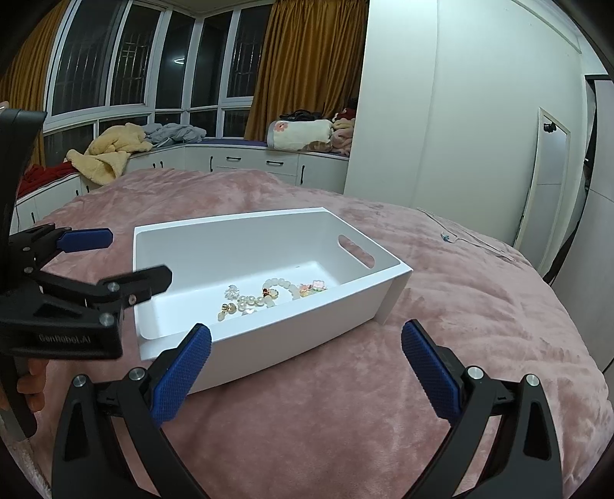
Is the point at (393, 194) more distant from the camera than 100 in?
no

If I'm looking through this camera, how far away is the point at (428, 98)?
90.7 cm

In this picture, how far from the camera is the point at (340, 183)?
156.2 cm

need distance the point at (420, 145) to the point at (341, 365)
121.1 cm

